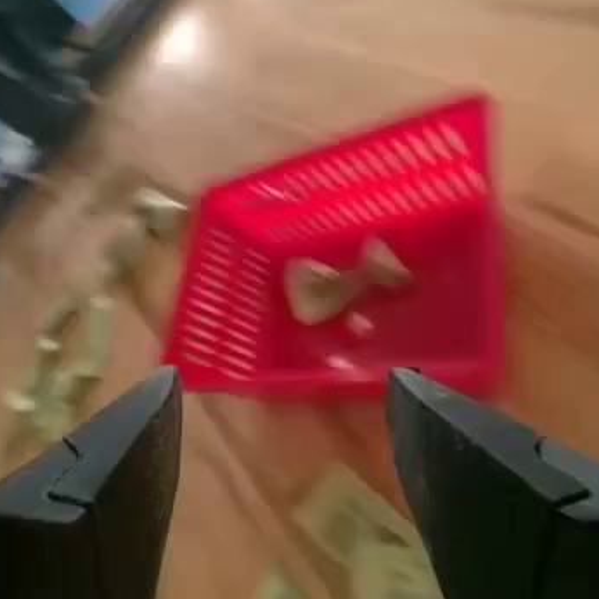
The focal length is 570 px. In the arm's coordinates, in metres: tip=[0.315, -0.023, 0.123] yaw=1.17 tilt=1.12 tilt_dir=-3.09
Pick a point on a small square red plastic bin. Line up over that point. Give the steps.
Small square red plastic bin: at (392, 186)
Spot straight below the gripper: (529, 509)
Offset right in the image ~ -0.015 m
Offset up in the image ~ 0.141 m
Image right, in the arm's axes = (cos(yaw), sin(yaw)) = (cos(1.17), sin(1.17)) = (0.390, 0.921)
Image up, in the arm's axes = (-sin(yaw), cos(yaw)) = (-0.921, 0.390)
Move = offset right * image right + offset up * image up = -0.015 * (0.390, 0.921) + 0.141 * (-0.921, 0.390) = (-0.136, 0.041) m
New position = tip + move = (0.315, -0.023) + (-0.136, 0.041) = (0.179, 0.018) m
Distance to move = sqrt((-0.136)**2 + 0.041**2) = 0.142 m
Lined up to begin with (within 0.02 m)? 0.142 >= 0.02, so no
